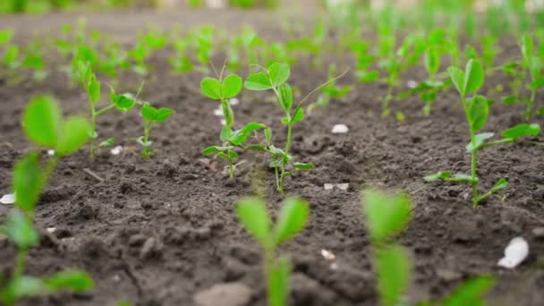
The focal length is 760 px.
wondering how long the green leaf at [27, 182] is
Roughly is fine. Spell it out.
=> Twenty-seven millimetres.
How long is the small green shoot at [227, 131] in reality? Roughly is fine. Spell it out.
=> Seventy-two millimetres.
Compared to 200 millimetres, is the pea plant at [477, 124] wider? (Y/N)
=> N.
